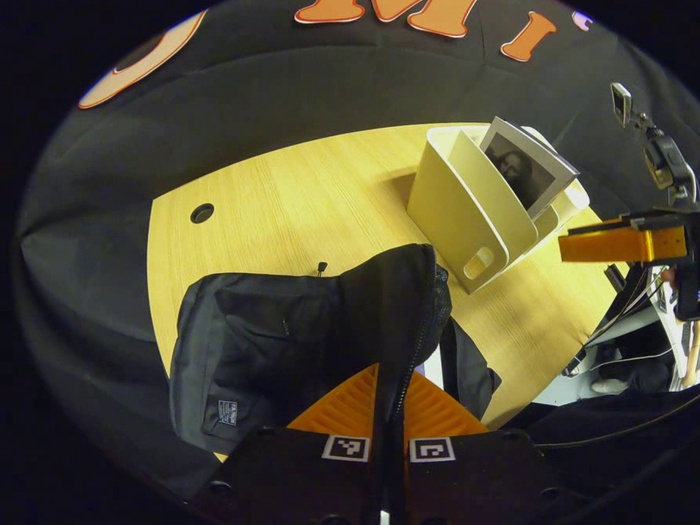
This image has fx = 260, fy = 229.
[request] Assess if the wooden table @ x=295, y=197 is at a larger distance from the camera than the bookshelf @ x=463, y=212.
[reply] yes
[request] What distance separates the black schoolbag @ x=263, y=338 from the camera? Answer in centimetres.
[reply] about 31.1 cm
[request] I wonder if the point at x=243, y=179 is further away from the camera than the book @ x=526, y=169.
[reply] yes
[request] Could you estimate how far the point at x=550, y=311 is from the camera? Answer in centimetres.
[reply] about 37.8 cm
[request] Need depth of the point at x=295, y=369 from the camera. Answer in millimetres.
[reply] about 293 mm
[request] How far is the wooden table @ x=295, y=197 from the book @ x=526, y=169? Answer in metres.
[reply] about 0.435 m
